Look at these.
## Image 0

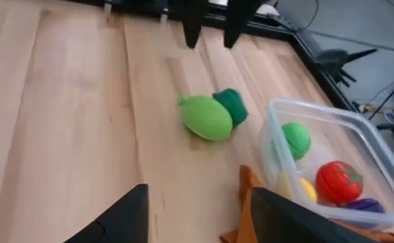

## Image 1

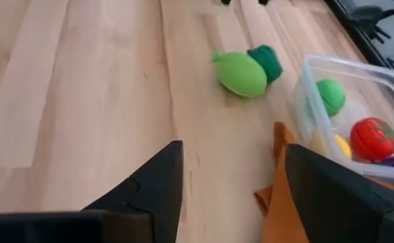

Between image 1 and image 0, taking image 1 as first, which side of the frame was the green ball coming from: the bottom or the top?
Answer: the top
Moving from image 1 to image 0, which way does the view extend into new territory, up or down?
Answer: up
